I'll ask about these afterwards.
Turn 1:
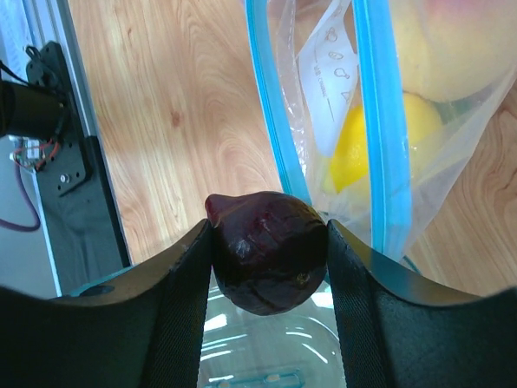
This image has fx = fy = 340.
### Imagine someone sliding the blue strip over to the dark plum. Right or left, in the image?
left

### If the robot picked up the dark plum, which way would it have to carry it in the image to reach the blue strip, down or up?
up

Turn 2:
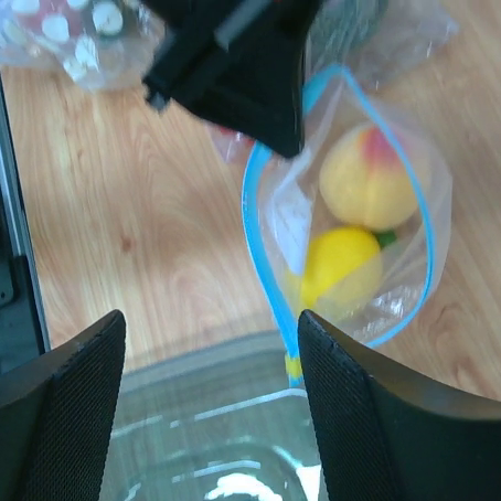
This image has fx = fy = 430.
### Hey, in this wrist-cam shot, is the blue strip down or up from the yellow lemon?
up

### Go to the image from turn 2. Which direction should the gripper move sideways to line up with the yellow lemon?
right

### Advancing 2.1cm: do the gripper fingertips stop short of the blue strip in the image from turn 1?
nope

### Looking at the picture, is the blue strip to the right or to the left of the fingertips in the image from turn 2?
right

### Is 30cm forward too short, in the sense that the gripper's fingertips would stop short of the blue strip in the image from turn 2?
nope

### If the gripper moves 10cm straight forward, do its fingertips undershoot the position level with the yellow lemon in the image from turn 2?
yep

